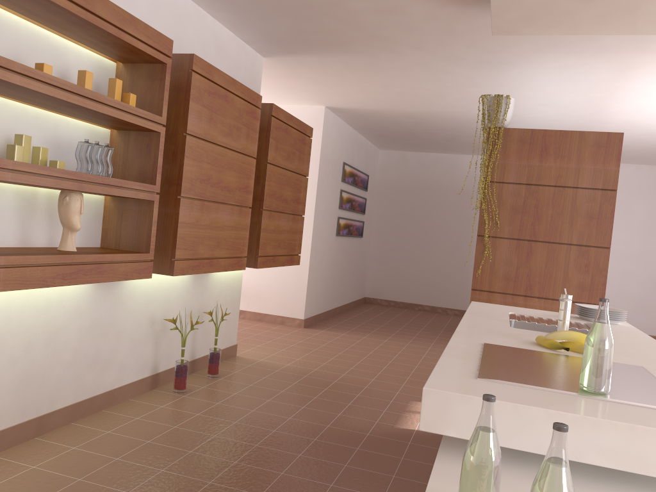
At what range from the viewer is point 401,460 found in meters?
2.89

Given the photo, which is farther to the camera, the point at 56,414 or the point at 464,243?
the point at 464,243

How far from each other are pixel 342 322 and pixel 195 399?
3672 millimetres

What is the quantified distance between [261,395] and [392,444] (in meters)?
1.03

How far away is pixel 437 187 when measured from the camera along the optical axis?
8.93m

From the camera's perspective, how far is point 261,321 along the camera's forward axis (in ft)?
21.5

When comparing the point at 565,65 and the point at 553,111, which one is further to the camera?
the point at 553,111

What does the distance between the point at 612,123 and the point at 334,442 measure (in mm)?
4601

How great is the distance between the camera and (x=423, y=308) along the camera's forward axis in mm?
8985

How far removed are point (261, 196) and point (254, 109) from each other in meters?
0.64

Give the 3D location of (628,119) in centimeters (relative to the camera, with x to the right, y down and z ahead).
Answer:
(294, -124, 556)

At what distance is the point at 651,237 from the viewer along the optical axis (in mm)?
8053

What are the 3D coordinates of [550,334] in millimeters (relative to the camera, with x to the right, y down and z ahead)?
(772, 305, 1969)

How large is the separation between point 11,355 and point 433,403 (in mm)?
2086

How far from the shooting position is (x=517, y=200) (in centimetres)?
411

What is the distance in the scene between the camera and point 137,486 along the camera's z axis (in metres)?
2.35

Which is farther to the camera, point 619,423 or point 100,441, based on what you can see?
point 100,441

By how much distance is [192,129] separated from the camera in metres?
3.10

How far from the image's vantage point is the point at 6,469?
2.38 metres

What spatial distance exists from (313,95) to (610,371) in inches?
194

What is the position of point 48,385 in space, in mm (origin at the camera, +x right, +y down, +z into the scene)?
(-1370, 686, 2782)

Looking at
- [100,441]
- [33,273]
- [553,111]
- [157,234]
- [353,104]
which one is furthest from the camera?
[353,104]

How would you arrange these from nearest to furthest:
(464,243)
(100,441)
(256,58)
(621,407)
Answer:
(621,407) < (100,441) < (256,58) < (464,243)
